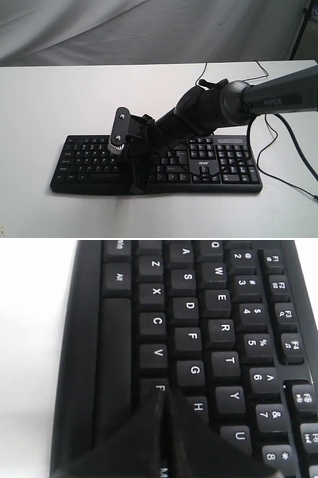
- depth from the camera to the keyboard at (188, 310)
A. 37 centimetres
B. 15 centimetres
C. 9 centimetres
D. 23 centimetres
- B
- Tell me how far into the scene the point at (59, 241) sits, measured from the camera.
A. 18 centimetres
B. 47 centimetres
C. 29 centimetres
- A
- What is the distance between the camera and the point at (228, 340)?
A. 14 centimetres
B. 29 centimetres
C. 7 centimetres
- A
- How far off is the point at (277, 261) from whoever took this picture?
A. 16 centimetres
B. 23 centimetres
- A
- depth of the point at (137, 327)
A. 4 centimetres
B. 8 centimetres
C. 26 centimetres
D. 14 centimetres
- D
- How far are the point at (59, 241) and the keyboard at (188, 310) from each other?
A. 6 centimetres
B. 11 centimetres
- B
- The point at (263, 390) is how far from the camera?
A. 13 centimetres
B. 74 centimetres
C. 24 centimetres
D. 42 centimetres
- A
